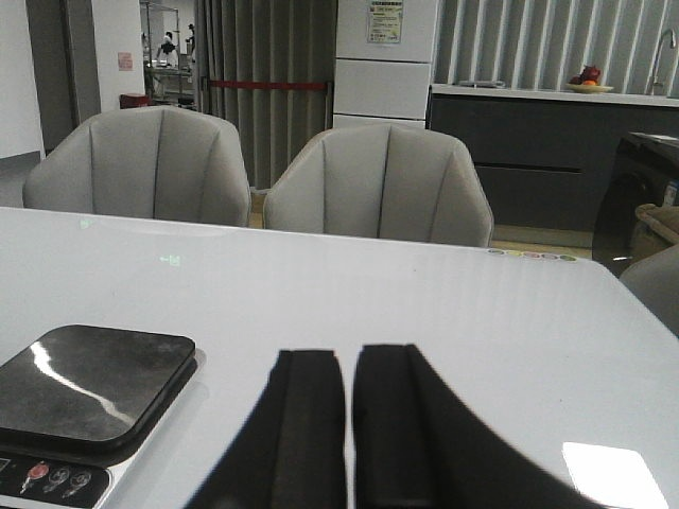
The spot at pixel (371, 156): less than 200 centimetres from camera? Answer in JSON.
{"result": true}

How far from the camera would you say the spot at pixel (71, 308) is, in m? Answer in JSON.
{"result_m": 0.606}

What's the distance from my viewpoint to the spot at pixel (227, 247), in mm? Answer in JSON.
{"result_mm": 826}

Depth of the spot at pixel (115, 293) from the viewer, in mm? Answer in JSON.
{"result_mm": 649}

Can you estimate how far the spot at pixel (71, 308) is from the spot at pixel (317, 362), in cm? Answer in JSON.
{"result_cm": 57.4}

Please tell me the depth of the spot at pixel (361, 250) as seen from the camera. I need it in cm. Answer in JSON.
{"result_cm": 84.4}

